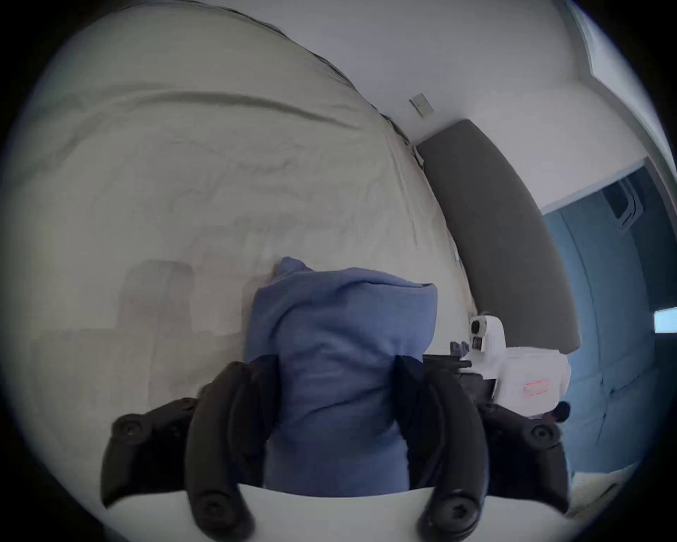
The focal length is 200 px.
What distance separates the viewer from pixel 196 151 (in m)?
0.123

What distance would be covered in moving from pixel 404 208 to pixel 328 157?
24.7 cm

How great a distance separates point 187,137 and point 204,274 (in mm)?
128

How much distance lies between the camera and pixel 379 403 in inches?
3.67

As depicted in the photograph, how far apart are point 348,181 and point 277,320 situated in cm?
25.0

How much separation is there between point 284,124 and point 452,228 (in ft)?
3.177

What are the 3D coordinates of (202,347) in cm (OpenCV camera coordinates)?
(-8.2, 4.5, 9.7)

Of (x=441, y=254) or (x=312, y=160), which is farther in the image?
(x=441, y=254)

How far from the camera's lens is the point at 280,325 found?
11.3cm

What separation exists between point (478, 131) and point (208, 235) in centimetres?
149.4

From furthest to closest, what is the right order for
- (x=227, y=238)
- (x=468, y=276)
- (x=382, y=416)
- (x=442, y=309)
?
(x=468, y=276), (x=442, y=309), (x=227, y=238), (x=382, y=416)

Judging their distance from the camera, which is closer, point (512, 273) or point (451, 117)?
point (512, 273)

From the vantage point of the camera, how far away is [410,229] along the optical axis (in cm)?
42.5

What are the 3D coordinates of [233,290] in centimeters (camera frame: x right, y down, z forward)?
(-7.1, 1.2, 12.4)

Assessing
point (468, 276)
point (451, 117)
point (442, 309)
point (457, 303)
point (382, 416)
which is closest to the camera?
point (382, 416)

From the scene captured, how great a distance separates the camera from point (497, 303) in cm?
69.5

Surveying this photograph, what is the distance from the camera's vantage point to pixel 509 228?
2.291ft

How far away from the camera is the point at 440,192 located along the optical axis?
100.9 centimetres

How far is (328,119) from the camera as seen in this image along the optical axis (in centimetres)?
33.2

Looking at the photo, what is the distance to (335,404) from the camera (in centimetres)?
9.0

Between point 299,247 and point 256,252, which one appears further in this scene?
point 299,247

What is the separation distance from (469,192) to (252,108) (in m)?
1.086

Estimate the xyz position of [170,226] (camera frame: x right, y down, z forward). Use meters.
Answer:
(-0.111, -0.030, 0.099)
